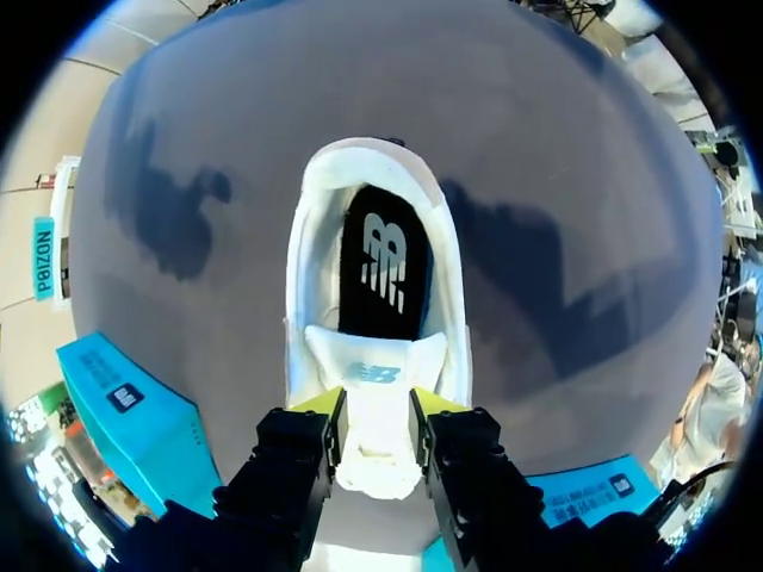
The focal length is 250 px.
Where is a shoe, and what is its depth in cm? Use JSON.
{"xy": [374, 321], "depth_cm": 16.4}
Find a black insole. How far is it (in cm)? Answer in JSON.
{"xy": [385, 259], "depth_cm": 14.9}
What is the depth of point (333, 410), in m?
0.087
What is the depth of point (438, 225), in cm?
10.2
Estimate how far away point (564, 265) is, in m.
0.184
